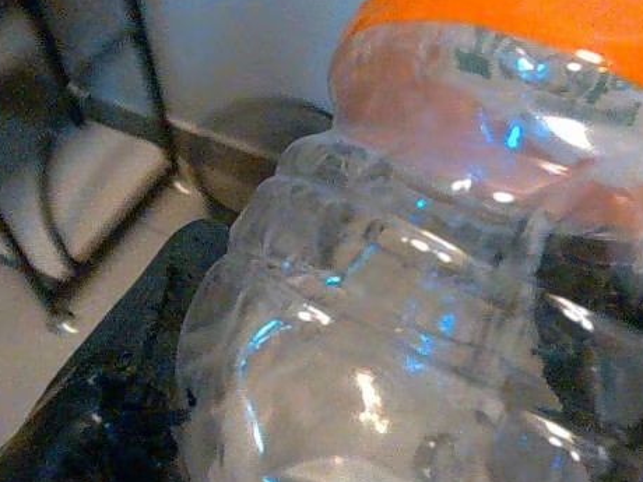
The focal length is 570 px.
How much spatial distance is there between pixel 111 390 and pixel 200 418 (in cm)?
1.1

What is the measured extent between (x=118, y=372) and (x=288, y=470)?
0.022 m

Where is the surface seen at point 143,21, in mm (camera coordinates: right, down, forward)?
(-287, -355, 904)

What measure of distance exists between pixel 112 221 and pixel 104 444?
944 mm

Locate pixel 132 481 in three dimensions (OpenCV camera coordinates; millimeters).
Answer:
(-21, 26, 65)

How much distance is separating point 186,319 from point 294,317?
1.5 centimetres

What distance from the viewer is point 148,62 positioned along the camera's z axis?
37.19 inches

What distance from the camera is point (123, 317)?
7.0 centimetres

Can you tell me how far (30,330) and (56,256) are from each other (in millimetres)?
118

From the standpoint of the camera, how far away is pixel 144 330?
6.8 centimetres

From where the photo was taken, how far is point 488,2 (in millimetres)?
64

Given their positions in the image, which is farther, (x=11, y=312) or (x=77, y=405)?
(x=11, y=312)

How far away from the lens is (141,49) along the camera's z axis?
3.026 feet

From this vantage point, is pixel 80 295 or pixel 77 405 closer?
pixel 77 405

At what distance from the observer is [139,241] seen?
3.180ft

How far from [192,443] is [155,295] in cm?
1.8

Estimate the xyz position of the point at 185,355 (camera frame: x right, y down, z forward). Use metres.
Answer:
(-0.016, 0.014, 0.070)

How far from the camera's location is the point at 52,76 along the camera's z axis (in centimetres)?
97.5

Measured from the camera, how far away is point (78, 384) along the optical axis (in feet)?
0.209

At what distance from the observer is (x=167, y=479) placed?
6.8 cm
